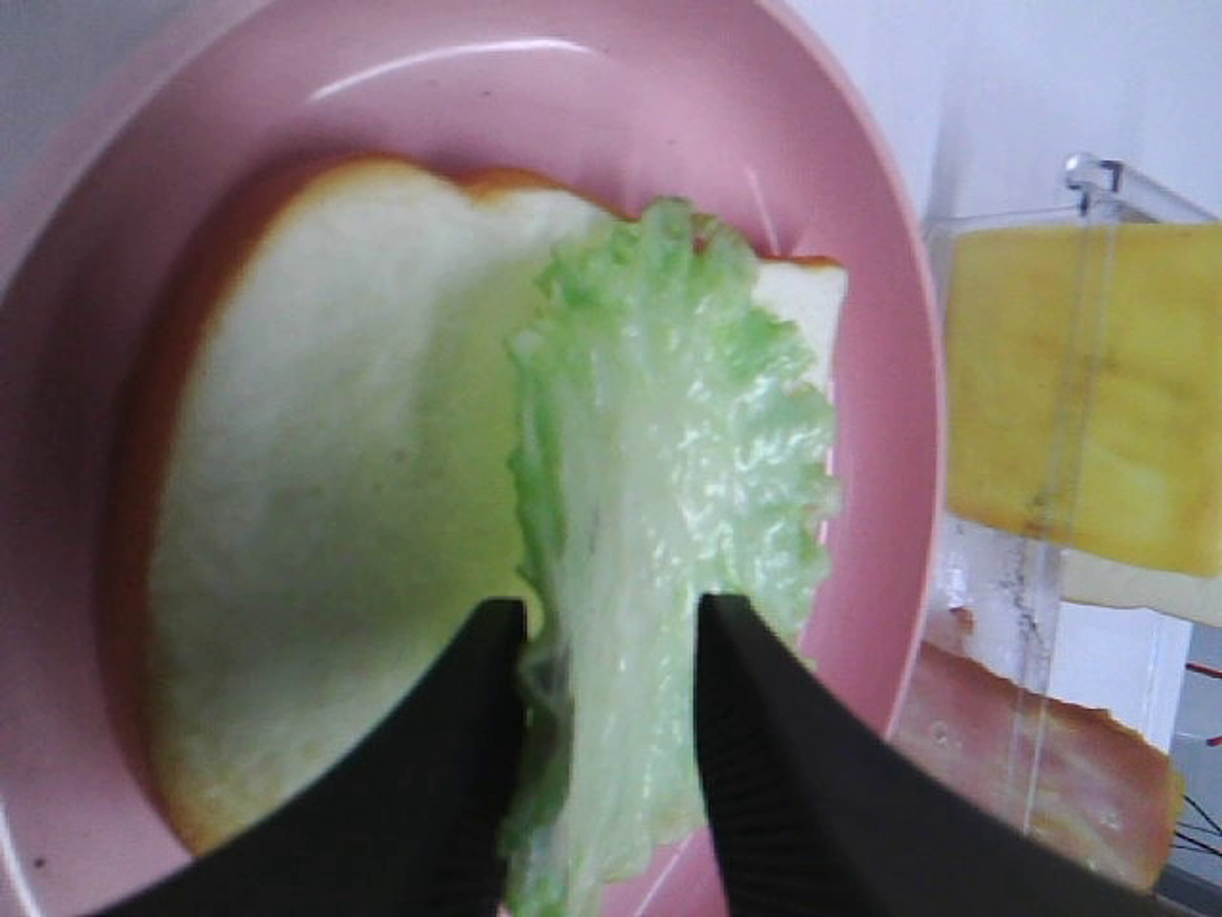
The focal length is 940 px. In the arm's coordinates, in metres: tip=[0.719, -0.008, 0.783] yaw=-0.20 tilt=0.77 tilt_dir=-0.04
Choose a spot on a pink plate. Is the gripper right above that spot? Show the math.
Pink plate: pixel (715, 104)
Spot straight below the gripper: (606, 664)
Offset right in the picture ≈ 0.065 m
Offset up in the picture ≈ 0.073 m
Picture right, in the arm's axes = (cos(yaw), sin(yaw)) = (cos(-0.20), sin(-0.20)) = (0.980, -0.199)
Picture up, in the arm's axes = (-sin(yaw), cos(yaw)) = (0.199, 0.980)
Move = offset right * picture right + offset up * picture up = 0.065 * (0.980, -0.199) + 0.073 * (0.199, 0.980) = (0.078, 0.059) m
Goal = tip + move = (0.719, -0.008) + (0.078, 0.059) = (0.797, 0.051) m
Length of the move = sqrt(0.078^2 + 0.059^2) = 0.098 m
Lined up (within 0.02 m)? 0.098 >= 0.02, so no
